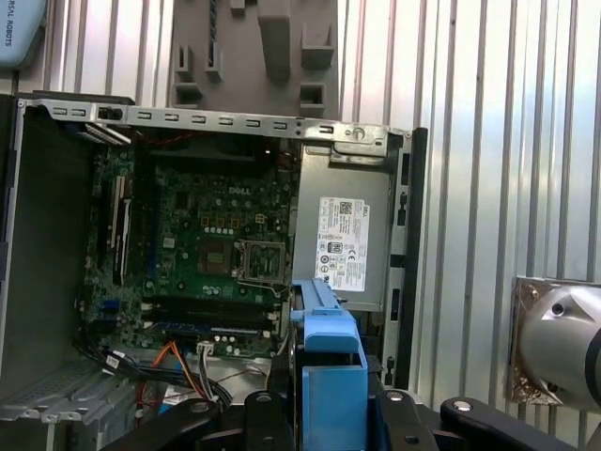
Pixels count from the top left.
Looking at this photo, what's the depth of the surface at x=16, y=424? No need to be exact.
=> 311 millimetres
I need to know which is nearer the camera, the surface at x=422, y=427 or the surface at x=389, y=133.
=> the surface at x=422, y=427
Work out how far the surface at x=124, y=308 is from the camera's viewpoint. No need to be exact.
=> 449 millimetres
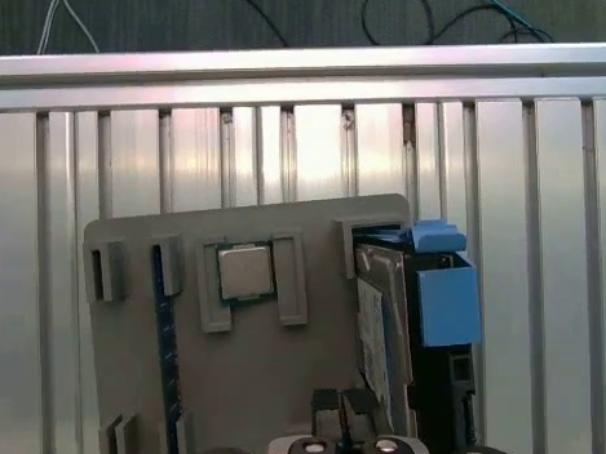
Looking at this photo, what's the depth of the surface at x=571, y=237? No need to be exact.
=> 336 millimetres
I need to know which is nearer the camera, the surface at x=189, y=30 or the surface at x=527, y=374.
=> the surface at x=527, y=374
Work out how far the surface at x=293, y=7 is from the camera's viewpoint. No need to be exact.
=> 1175 millimetres
